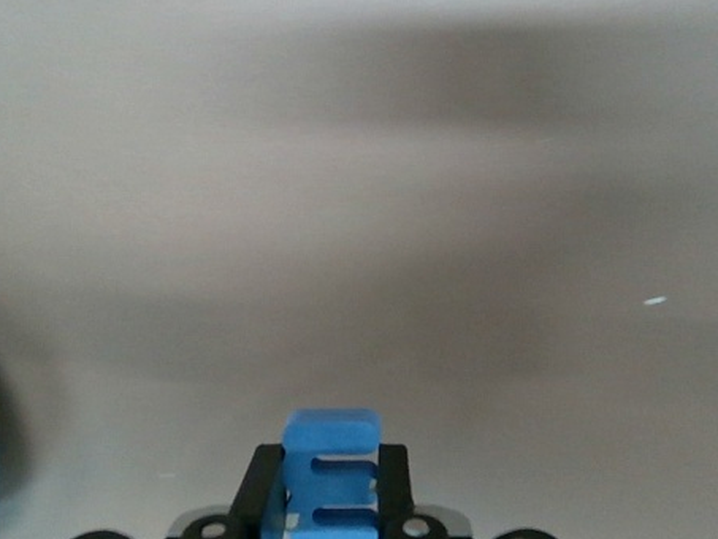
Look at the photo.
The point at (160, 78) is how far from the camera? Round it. 21 cm
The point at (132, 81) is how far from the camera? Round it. 21 cm
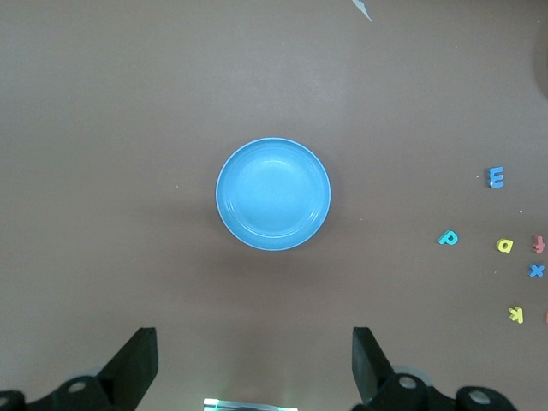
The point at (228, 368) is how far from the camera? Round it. 67 cm
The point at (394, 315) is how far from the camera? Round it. 65 cm
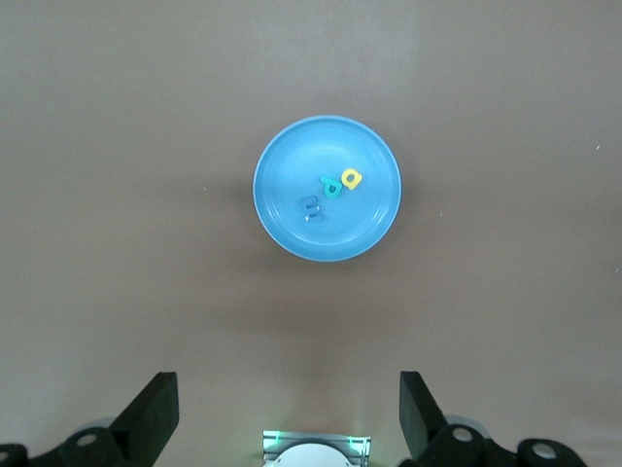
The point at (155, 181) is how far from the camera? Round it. 53 cm
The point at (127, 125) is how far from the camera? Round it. 50 cm
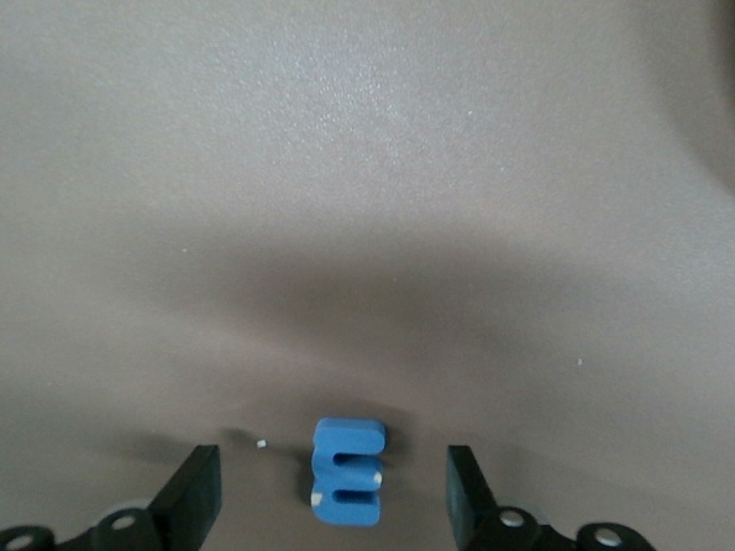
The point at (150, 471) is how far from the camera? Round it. 17 cm
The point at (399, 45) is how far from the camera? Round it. 15 cm
